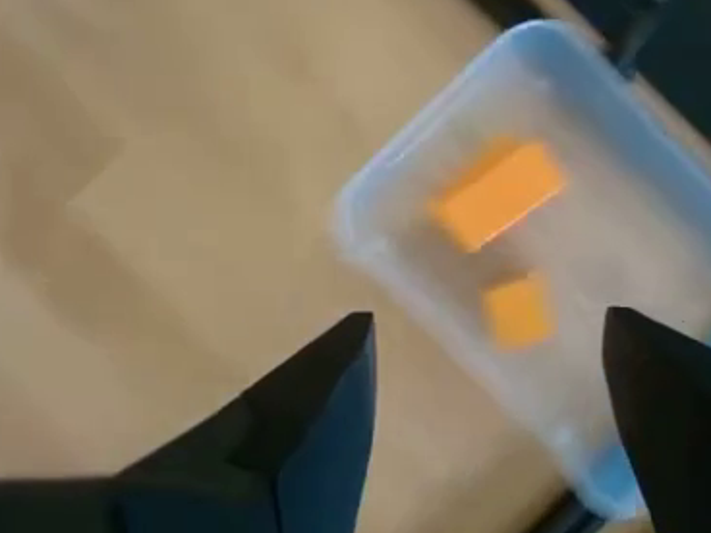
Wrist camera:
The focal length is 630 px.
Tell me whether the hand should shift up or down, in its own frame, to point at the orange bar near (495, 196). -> down
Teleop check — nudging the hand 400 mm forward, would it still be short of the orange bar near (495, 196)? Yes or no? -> no
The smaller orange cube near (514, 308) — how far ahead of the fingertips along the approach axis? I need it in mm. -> 190
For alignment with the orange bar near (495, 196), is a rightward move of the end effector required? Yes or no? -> yes
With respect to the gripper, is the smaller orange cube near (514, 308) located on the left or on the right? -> right
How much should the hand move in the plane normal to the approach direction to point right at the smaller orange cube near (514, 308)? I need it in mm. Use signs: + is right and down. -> (32, 90)
